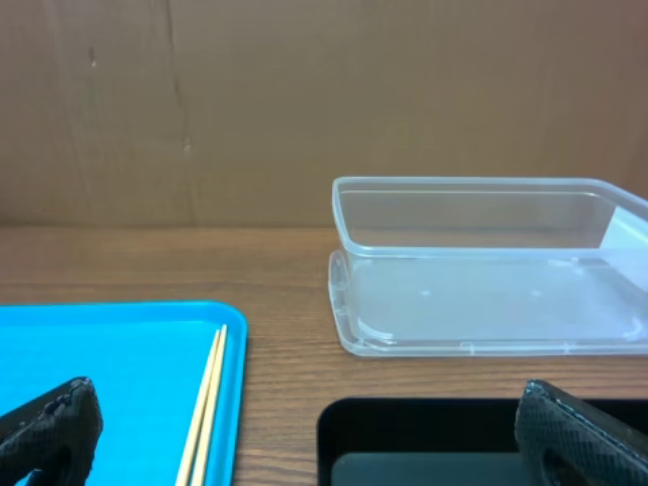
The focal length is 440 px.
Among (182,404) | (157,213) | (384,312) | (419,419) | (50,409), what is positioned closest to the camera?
(50,409)

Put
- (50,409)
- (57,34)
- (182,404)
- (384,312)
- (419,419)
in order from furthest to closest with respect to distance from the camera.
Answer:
(57,34) → (384,312) → (182,404) → (419,419) → (50,409)

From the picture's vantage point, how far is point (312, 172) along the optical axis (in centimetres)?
60.5

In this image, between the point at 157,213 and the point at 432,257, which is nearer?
the point at 432,257

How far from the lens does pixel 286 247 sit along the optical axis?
57.7 centimetres

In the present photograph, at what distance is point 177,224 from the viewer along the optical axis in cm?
63.5

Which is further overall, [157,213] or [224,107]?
[157,213]

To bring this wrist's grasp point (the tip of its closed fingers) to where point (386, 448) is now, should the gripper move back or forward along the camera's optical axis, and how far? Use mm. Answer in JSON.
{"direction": "forward", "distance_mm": 198}

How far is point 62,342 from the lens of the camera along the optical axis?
1.272ft

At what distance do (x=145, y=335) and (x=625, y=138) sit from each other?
0.64 metres

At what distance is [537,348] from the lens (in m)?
0.39

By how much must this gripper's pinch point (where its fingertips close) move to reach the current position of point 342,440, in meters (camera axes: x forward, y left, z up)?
(0.193, -0.016, -0.096)

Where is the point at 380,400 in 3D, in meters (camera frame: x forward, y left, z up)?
(0.280, -0.035, -0.100)

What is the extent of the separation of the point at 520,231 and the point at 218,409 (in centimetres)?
40.1

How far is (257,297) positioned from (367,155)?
25.3 centimetres

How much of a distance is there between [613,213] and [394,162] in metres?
0.26

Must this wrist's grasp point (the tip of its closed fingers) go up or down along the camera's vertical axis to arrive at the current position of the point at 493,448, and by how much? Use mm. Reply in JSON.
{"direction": "down", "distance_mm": 101}

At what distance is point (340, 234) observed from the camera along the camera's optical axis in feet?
1.20

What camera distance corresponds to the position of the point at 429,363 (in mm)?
381

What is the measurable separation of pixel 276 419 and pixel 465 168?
0.43 metres

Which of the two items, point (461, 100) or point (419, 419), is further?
point (461, 100)

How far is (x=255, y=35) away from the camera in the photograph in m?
0.52

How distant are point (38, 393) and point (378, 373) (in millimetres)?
271

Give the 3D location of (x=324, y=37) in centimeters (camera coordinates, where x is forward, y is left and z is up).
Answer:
(52.6, -0.1, 24.8)

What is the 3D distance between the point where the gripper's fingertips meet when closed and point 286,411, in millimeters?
253

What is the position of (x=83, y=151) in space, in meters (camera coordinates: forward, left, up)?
(0.581, 0.328, 0.124)

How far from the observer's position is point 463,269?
353mm
